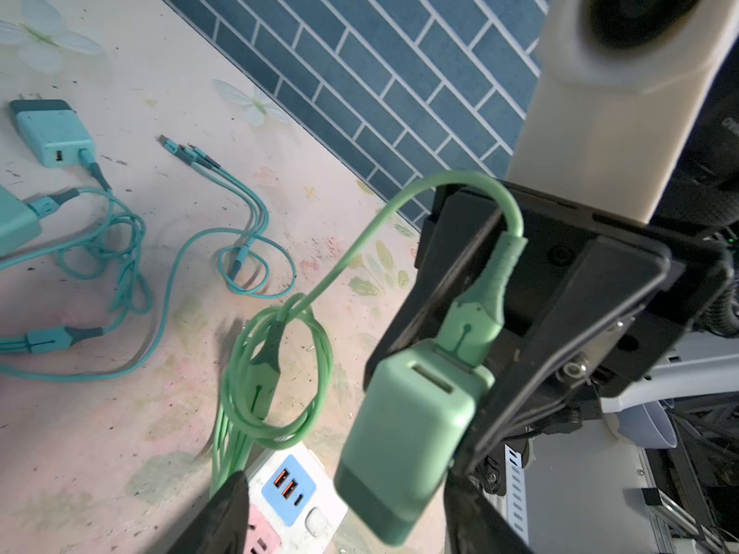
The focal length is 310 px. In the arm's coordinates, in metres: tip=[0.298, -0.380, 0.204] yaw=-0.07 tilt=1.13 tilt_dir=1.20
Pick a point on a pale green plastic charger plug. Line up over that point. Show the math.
Pale green plastic charger plug: at (411, 432)
Going straight down, the gripper lands at: (340, 483)
Offset right in the picture ≈ 0.003 m
Offset up in the picture ≈ 0.008 m
Picture right, in the arm's axes = (cos(yaw), sin(yaw)) = (cos(-0.07), sin(-0.07)) = (0.998, -0.070)
Picture up, in the arm's axes = (-sin(yaw), cos(yaw)) = (0.070, 0.998)
Move = offset right × picture right + offset up × picture up = 0.003 × (0.998, -0.070) + 0.008 × (0.070, 0.998) = (0.004, 0.008) m
Target = tip + move = (0.298, -0.380) + (0.004, 0.008) = (0.302, -0.372) m
Length of the move = √(0.004² + 0.008²) = 0.009 m
Lined up before moving (within 0.02 m)? 0.009 < 0.02, so yes
